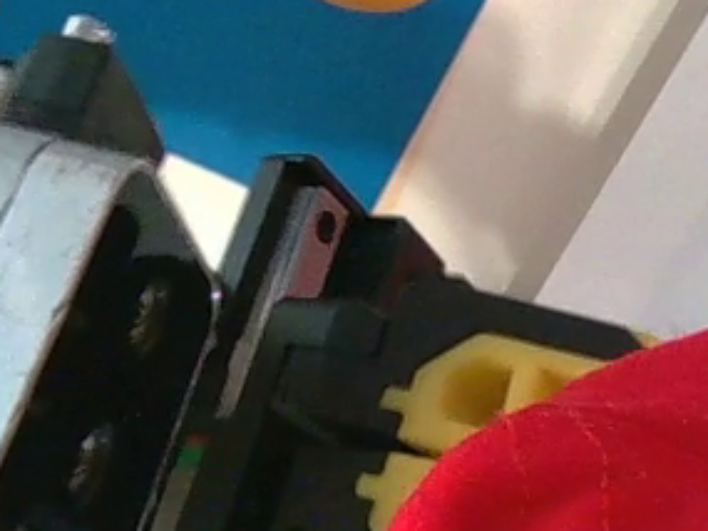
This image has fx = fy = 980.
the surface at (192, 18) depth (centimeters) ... 69
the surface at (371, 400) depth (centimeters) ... 15
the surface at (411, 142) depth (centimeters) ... 74
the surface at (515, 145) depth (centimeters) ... 75
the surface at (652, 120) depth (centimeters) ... 67
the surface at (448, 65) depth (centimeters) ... 72
